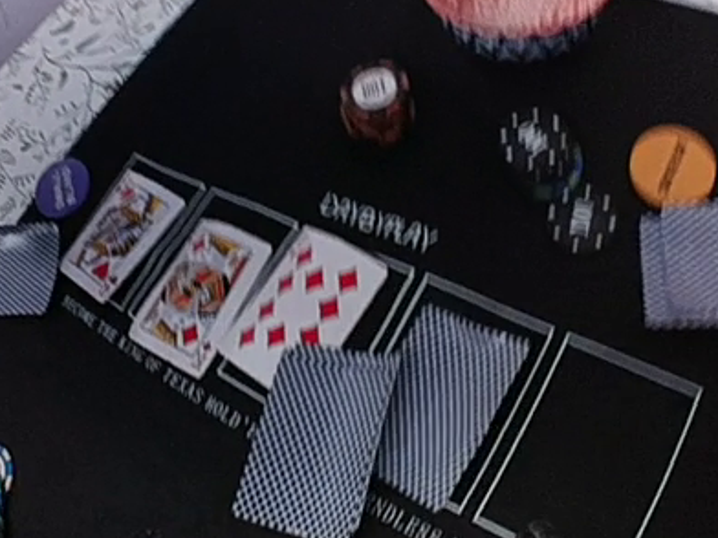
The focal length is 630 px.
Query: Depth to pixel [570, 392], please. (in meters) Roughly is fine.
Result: That's 0.27 m.
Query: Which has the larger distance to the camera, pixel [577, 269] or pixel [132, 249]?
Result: Probably pixel [132, 249].
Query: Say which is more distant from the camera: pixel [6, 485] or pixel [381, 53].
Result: I'd go with pixel [381, 53].
